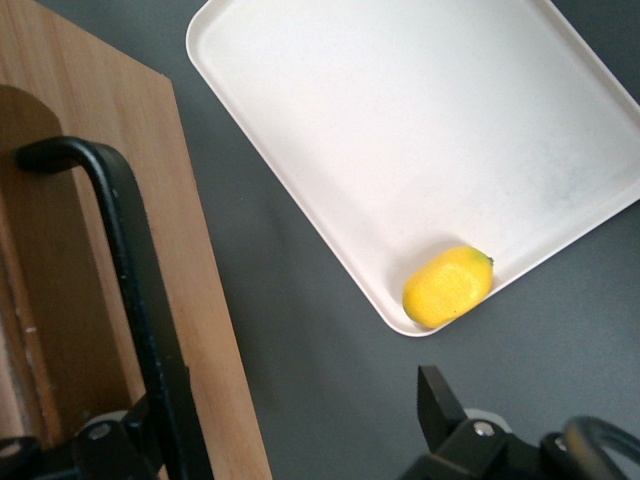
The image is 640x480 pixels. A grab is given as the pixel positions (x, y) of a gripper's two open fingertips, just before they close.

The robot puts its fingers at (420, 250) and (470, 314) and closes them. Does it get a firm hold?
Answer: Yes

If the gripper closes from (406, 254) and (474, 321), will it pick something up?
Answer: Yes

